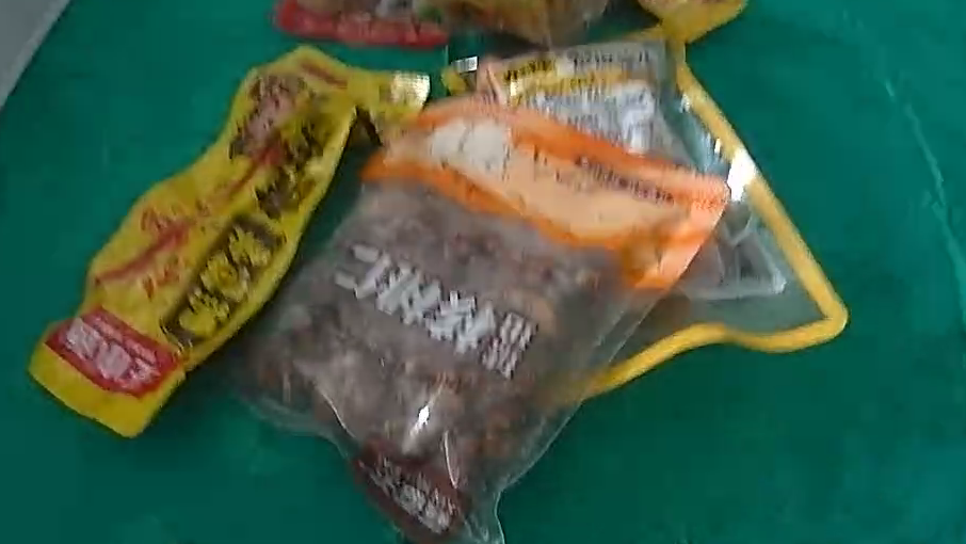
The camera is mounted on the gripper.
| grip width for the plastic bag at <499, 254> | 8 cm |
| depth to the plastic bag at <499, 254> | 17 cm |
